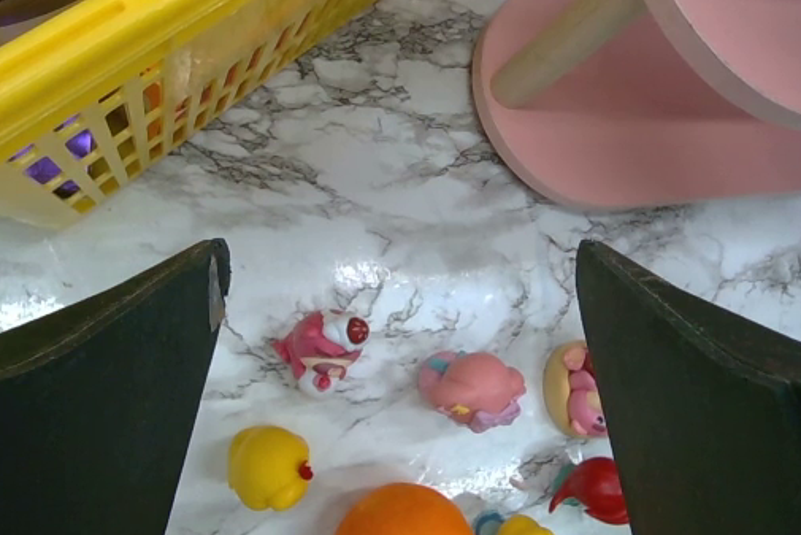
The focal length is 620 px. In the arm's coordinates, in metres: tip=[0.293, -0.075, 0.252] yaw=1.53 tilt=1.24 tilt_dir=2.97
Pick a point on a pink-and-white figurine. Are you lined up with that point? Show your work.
Pink-and-white figurine: pixel (321, 346)
Going straight down, the gripper lands at: (267, 337)
Error right in the image ≈ 0.020 m
Error up in the image ≈ -0.008 m
Image right, in the arm's axes = (cos(yaw), sin(yaw)) = (cos(1.53), sin(1.53)) = (0.041, 0.999)
Image up, in the arm's axes = (-sin(yaw), cos(yaw)) = (-0.999, 0.041)
Move = error right × image right + error up × image up = 0.020 × (0.041, 0.999) + (-0.008) × (-0.999, 0.041) = (0.009, 0.020) m
New position = tip + move = (0.293, -0.075) + (0.009, 0.020) = (0.302, -0.055) m
Distance to move = √(0.009² + 0.020²) = 0.022 m
Lined up (within 0.02 m)? 0.022 ≥ 0.02, so no
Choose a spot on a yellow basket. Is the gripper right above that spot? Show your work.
Yellow basket: pixel (156, 56)
Going straight down, the gripper lands at: (267, 337)
Error right in the image ≈ -0.061 m
Error up in the image ≈ 0.048 m
Image right, in the arm's axes = (cos(yaw), sin(yaw)) = (cos(1.53), sin(1.53)) = (0.041, 0.999)
Image up, in the arm's axes = (-sin(yaw), cos(yaw)) = (-0.999, 0.041)
Move = error right × image right + error up × image up = -0.061 × (0.041, 0.999) + 0.048 × (-0.999, 0.041) = (-0.050, -0.059) m
New position = tip + move = (0.293, -0.075) + (-0.050, -0.059) = (0.243, -0.134) m
Distance to move = √((-0.050)² + (-0.059)²) = 0.077 m
Lined up (within 0.02 m)? 0.077 ≥ 0.02, so no
